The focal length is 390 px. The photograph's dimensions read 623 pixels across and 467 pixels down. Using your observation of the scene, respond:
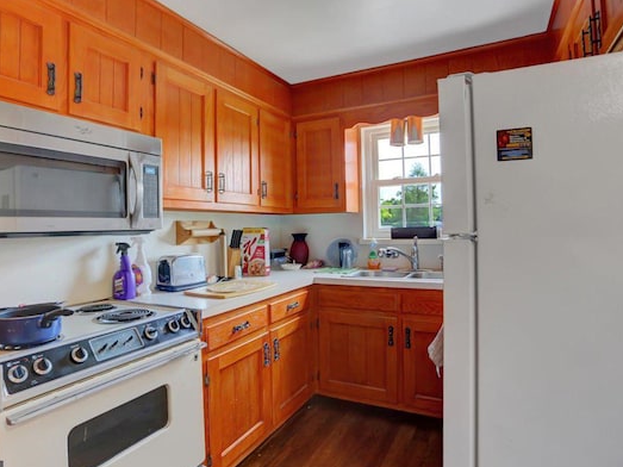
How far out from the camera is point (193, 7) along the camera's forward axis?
199cm

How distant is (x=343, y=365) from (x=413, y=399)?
0.48 metres

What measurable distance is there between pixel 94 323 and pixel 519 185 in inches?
59.9

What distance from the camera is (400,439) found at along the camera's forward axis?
226cm

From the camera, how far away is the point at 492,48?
254 cm

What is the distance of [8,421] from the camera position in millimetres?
985

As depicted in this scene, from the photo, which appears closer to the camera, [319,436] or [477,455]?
[477,455]

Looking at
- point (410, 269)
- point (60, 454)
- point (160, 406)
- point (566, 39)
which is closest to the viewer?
point (60, 454)

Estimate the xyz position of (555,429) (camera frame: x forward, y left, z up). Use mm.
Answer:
(1153, -710, -571)

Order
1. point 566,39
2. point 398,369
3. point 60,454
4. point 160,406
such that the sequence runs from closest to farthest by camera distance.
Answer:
point 60,454, point 160,406, point 566,39, point 398,369

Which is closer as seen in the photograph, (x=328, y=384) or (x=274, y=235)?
(x=328, y=384)

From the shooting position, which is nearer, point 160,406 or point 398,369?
point 160,406

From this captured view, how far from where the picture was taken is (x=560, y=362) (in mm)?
1147

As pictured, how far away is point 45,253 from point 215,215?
114cm

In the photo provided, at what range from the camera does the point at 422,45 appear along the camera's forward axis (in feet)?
8.25

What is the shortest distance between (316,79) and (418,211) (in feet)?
4.30

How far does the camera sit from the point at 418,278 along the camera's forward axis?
2.77 m

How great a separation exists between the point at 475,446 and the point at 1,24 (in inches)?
83.8

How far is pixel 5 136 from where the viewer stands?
1.27m

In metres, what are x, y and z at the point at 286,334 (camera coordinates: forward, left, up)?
(2.33, 0.15, -0.60)

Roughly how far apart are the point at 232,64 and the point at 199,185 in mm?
861

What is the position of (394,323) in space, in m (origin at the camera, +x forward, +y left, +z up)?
(2.43, -0.52, -0.56)

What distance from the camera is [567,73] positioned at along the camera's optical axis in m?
1.14
